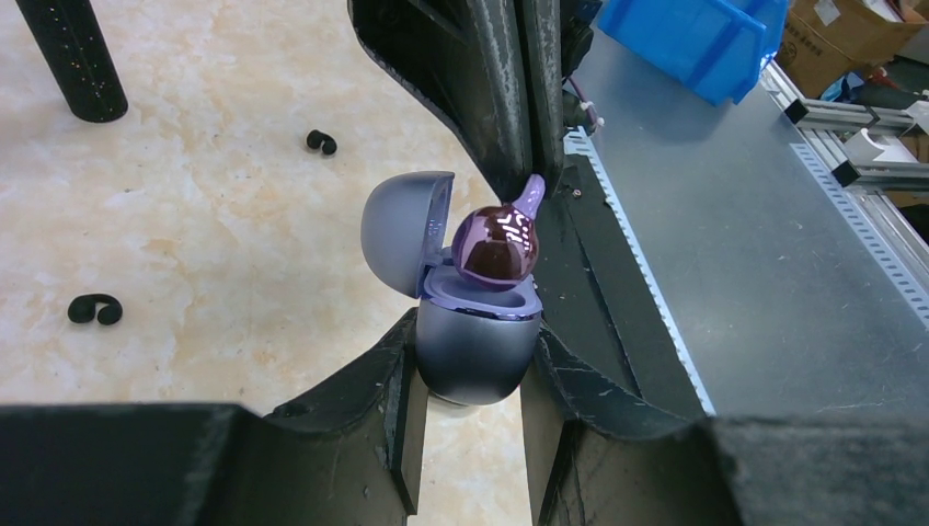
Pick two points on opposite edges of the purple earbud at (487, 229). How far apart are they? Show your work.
True size: about 1.6 cm
Opposite edges: (459, 227), (535, 234)
Size in the image = sqrt((535 - 459)^2 + (234 - 227)^2) = 76 px
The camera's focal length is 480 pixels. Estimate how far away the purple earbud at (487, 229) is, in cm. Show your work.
Distance from the camera = focal length * true size / size in the image = 480 * 1.6 / 76 = 10.1 cm
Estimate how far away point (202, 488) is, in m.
0.031
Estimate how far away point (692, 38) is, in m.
0.621
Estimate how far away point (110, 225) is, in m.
0.333
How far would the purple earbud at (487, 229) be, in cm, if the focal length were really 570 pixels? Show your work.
Distance from the camera = focal length * true size / size in the image = 570 * 1.6 / 76 = 12.0 cm
